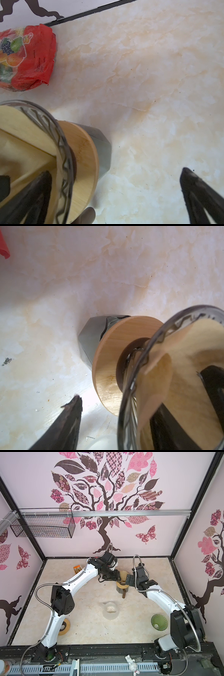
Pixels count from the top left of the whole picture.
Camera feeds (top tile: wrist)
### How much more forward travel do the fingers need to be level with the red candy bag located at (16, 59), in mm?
242 mm

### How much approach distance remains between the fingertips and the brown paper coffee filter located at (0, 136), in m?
0.025 m

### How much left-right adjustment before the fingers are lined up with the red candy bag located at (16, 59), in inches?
8.5 in left

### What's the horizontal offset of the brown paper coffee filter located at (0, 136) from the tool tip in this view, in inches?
3.7 in left

